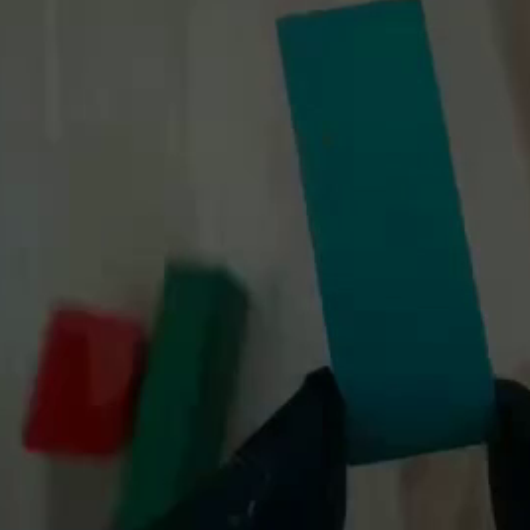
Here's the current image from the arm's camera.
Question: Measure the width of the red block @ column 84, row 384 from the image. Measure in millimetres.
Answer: 22 mm

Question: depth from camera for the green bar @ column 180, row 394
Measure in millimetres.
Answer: 143 mm

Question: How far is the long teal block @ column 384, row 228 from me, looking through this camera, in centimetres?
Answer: 10 cm

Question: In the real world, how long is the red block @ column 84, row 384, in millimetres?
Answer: 33 mm

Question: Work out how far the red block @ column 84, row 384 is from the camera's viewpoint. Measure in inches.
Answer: 5 in

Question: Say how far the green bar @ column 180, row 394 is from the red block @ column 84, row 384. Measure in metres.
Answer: 0.02 m

